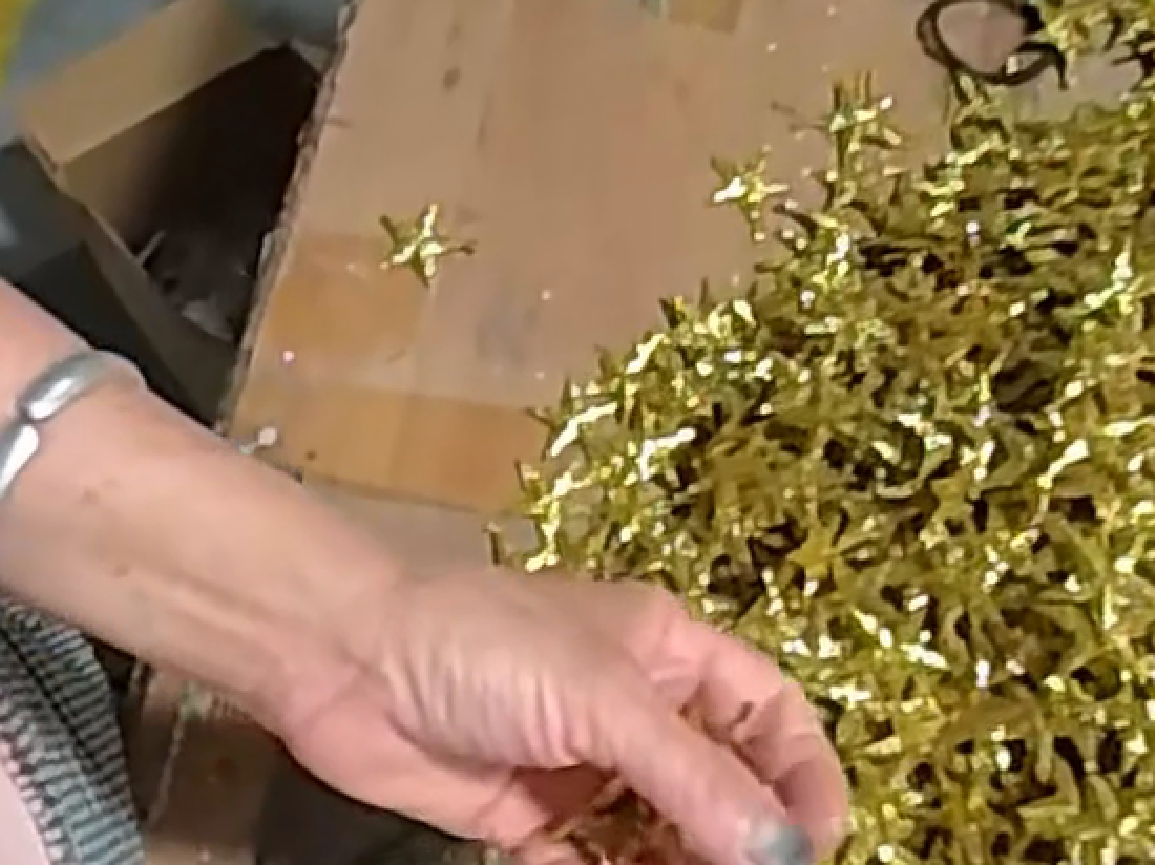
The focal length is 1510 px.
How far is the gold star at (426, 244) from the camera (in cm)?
61.3
